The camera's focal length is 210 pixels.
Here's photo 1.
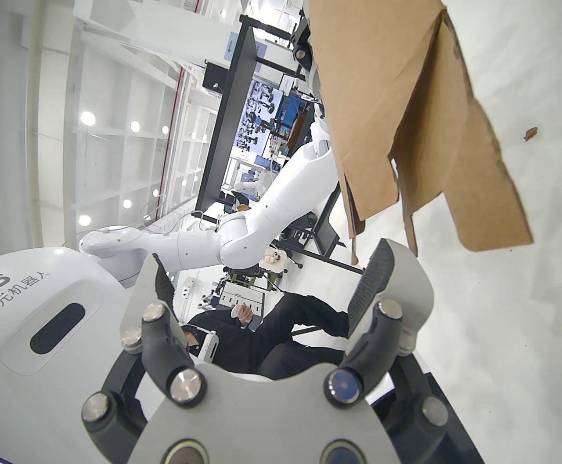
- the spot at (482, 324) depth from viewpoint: 17.9 cm
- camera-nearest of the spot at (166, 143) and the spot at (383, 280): The spot at (383, 280)
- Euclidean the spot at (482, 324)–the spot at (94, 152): 479.0 cm
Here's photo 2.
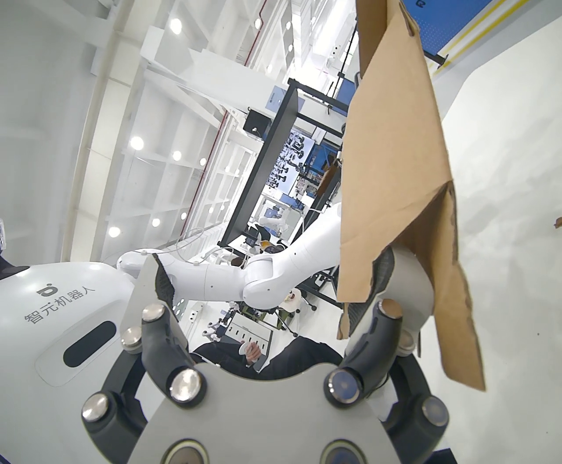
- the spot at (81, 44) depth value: 225.7 cm
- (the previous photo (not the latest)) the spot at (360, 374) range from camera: 6.2 cm
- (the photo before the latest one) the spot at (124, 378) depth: 6.9 cm
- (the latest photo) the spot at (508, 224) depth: 24.6 cm
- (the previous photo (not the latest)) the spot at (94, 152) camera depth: 340.2 cm
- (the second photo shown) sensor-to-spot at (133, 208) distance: 410.1 cm
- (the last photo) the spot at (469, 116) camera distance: 40.2 cm
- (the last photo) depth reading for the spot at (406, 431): 6.0 cm
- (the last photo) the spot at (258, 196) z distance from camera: 108.9 cm
